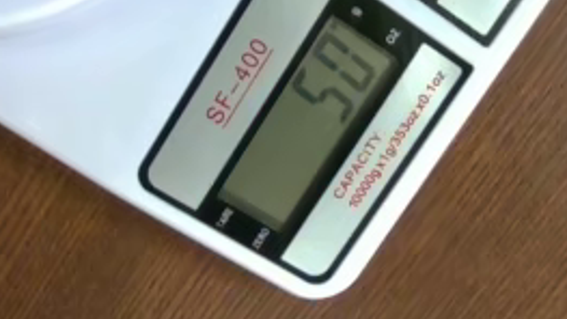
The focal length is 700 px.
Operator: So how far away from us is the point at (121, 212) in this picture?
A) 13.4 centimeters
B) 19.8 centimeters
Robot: B) 19.8 centimeters
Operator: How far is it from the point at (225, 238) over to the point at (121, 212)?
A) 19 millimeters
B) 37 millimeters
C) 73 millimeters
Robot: B) 37 millimeters
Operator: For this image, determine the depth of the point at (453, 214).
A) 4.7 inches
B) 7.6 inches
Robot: B) 7.6 inches
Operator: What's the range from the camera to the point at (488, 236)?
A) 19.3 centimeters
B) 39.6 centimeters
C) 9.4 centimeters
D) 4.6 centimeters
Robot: A) 19.3 centimeters
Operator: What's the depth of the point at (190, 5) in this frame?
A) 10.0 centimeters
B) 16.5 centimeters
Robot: B) 16.5 centimeters
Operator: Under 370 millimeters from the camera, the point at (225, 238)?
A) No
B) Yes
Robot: B) Yes
